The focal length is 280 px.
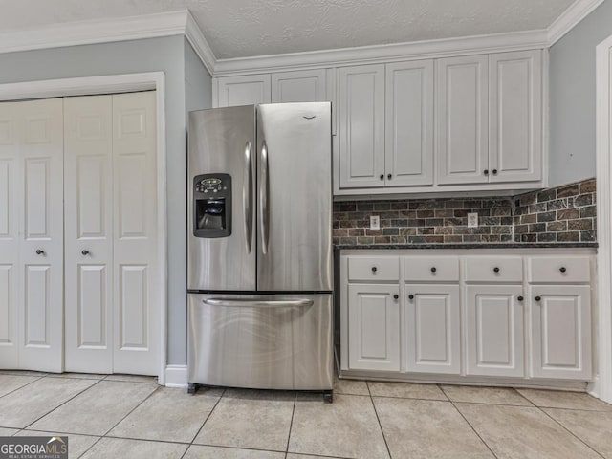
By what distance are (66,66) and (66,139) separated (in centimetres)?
49

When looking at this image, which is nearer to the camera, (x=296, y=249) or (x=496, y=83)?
(x=296, y=249)

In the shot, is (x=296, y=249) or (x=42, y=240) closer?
(x=296, y=249)

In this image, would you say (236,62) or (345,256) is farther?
(236,62)

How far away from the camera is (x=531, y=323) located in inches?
69.0

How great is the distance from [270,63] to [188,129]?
98cm

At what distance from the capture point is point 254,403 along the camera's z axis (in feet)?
5.52

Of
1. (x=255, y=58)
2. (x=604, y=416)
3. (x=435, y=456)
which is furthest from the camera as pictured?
(x=255, y=58)

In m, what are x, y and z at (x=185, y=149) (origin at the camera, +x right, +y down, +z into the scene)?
(-0.81, -0.54, 1.90)

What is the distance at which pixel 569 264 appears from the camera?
173 centimetres

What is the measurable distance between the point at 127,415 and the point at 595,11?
3.64m

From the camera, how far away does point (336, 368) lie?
2127 mm

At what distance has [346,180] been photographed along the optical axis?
226cm

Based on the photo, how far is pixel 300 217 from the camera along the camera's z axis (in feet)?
5.60

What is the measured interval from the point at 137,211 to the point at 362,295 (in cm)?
168

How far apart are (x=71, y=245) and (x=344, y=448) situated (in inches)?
86.8

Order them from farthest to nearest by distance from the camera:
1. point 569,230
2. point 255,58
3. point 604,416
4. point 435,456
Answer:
point 255,58, point 569,230, point 604,416, point 435,456

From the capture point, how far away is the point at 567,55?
1921 mm

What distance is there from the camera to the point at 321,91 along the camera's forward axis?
226 centimetres

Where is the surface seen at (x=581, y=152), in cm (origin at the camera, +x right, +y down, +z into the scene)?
(178, -50, 182)

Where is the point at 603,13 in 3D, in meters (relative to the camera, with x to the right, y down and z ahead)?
(1.78, -1.29, 1.68)

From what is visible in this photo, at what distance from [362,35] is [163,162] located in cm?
170

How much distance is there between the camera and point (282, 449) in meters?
1.29
